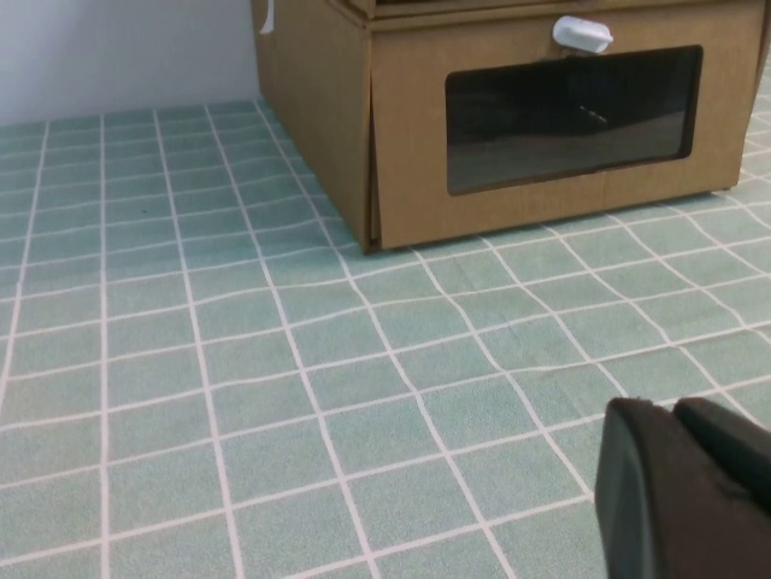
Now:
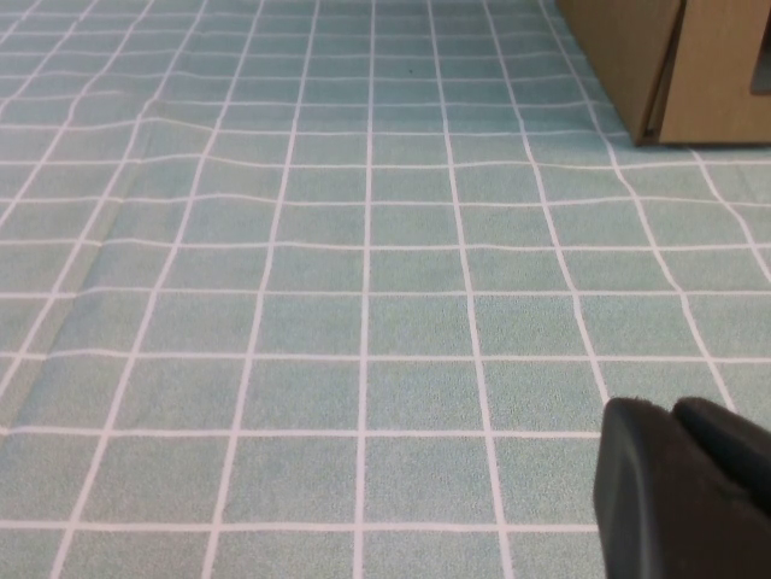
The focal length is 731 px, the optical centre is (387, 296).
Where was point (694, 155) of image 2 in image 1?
[416, 254]
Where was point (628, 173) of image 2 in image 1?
[361, 282]
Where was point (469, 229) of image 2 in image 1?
[213, 368]
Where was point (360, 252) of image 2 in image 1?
[97, 418]
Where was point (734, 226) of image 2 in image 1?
[455, 317]
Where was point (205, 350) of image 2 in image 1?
out of view
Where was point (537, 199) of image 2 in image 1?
[279, 323]
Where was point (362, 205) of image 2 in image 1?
[97, 364]
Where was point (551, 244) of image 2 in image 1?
[295, 367]
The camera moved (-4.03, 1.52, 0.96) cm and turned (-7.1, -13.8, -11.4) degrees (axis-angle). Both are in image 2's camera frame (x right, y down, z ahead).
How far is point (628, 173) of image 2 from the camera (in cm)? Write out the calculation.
Match in image 1: (361, 282)
Lens distortion: small
With the camera's turn undone = (361, 282) rotated by (7.1, 13.8, 11.4) degrees = (552, 202)
Parallax in x = 552 - 628 = -76 px
Pixels from centre = 552 - 387 = 165 px
Depth = (focal length · move right - pixels from centre · move ahead) / parallax = (731 · (-4.03) - 165 · 0.96) / (-76) = (-2945.93 - 158.4) / (-76) = -3104.33 / (-76) = 40.8 cm
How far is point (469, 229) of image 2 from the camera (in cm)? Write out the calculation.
Match in image 1: (213, 368)
Lens distortion: small
With the camera's turn undone = (213, 368) rotated by (7.1, 13.8, 11.4) degrees = (390, 259)
Parallax in x = 390 - 469 = -79 px
Pixels from centre = 390 - 387 = 3 px
Depth = (focal length · move right - pixels from centre · move ahead) / parallax = (731 · (-4.03) - 3 · 0.96) / (-79) = (-2945.93 - 2.88) / (-79) = -2948.81 / (-79) = 37.3 cm
